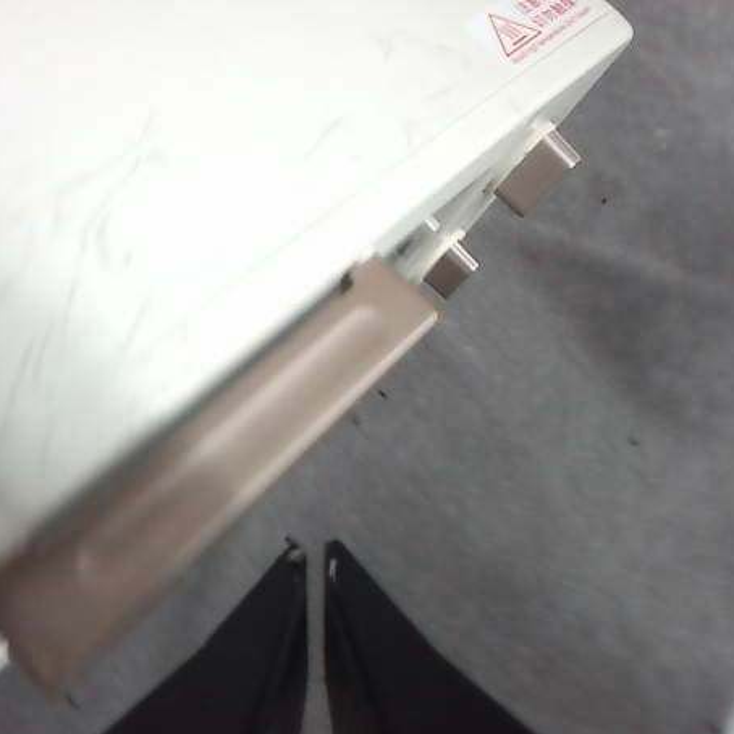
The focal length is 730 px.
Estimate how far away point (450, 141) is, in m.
0.212
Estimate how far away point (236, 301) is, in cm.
17.3
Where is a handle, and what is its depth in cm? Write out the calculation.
Position in the image: (225, 469)
Edges: (8, 647), (391, 266)
Span in pixels = sqrt((391 - 8)^2 + (647 - 266)^2) = 540 px
Physical span ≈ 13.3 cm
Depth = focal length * physical span / span in pixels = 730 * 13.3 / 540 = 18.0 cm
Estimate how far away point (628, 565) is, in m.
0.420
